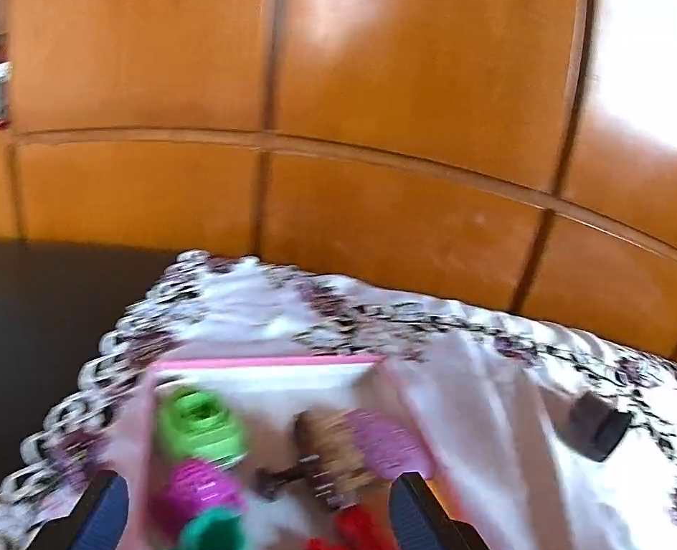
* **pink tray position in the image:** (260, 363)
* **the surface at (583, 137) camera depth:** 511 millimetres.
* **camera-to-surface at (330, 194) distance:** 561 millimetres.
